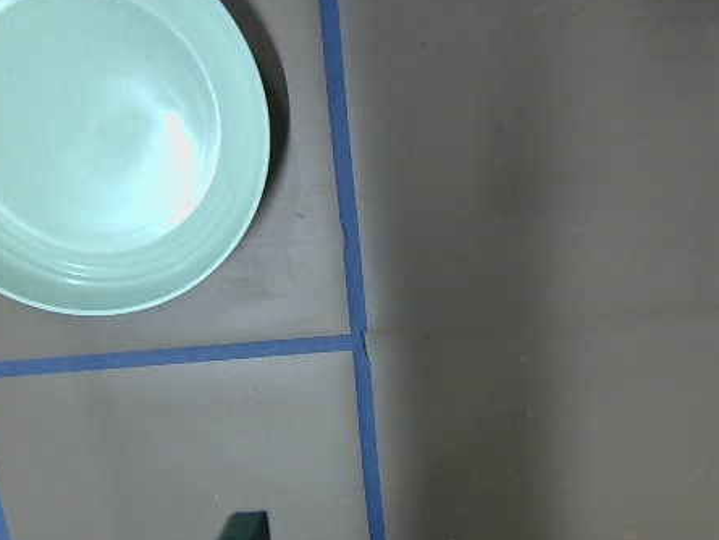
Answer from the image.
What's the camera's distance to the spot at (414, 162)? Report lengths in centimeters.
Somewhere near 41.9 cm.

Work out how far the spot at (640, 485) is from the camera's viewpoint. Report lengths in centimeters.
47.4 cm, roughly.

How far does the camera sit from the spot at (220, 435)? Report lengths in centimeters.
About 47.5 cm.

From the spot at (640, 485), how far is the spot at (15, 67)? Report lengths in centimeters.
About 44.0 cm apart.

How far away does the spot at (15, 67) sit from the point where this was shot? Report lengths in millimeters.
Depth: 410 mm.

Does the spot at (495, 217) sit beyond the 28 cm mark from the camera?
yes

